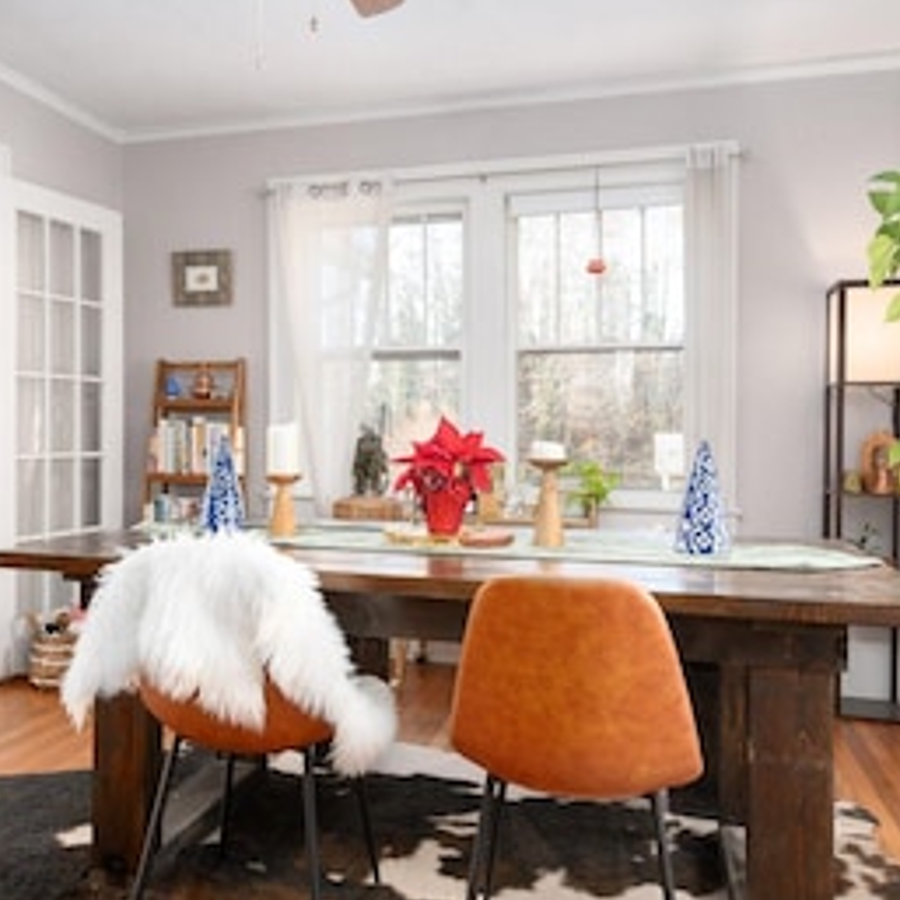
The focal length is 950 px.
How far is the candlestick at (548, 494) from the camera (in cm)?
237.9
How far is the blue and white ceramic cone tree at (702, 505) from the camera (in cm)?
226.2
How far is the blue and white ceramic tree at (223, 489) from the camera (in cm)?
241.3
